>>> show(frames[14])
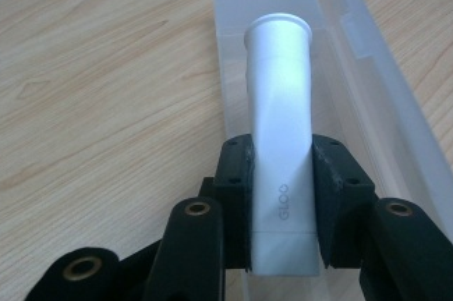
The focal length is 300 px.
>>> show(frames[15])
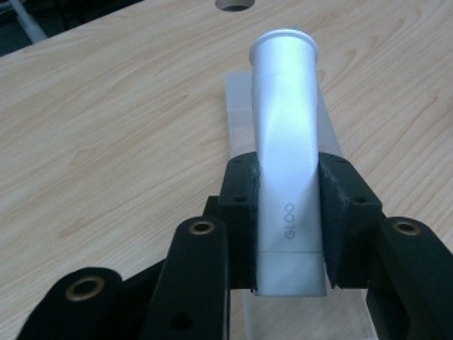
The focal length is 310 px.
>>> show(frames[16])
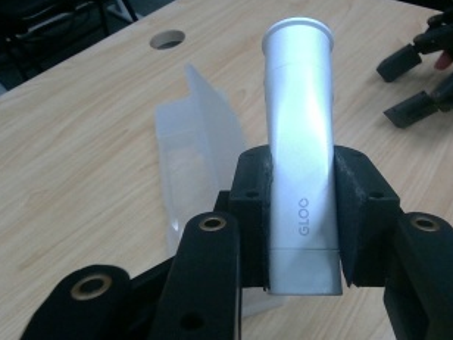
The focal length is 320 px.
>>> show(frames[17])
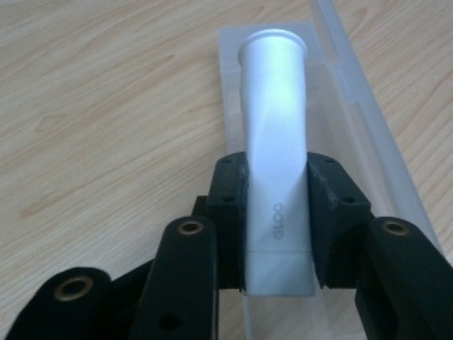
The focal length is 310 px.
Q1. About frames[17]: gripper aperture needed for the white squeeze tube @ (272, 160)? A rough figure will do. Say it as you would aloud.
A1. two centimetres

